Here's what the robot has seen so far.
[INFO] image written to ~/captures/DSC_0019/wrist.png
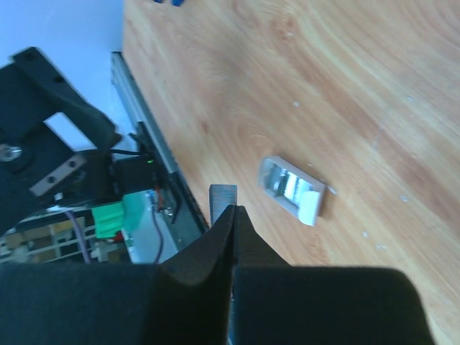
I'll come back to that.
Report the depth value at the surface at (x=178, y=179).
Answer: 49.8 cm
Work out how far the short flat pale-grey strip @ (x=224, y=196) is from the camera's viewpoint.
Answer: 14.5 cm
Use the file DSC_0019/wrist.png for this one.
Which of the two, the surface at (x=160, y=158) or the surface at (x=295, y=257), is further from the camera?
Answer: the surface at (x=160, y=158)
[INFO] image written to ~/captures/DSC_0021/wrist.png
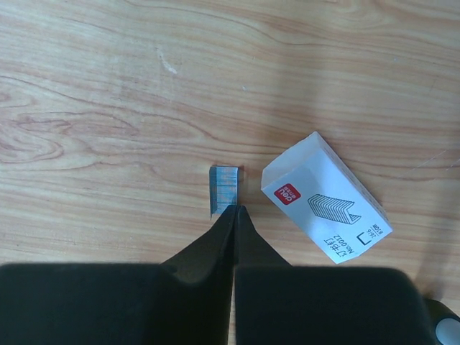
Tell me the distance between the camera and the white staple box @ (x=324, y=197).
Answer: 12.3 cm
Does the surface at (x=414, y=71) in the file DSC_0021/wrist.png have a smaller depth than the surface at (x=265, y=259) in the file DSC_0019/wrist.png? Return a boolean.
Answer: false
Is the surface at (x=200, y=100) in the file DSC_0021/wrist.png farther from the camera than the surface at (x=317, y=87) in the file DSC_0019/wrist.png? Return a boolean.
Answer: false
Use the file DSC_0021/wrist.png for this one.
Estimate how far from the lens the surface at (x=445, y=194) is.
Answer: 13.8 cm
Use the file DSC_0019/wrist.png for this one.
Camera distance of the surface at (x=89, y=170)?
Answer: 47.5 cm
